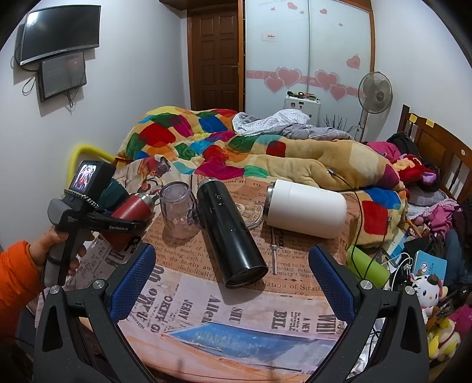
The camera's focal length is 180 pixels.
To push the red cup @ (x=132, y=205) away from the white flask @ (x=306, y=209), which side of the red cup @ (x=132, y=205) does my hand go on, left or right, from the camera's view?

Right.

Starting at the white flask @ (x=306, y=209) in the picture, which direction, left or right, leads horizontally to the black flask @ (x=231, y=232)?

Left.

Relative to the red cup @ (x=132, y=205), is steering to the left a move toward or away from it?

Toward.

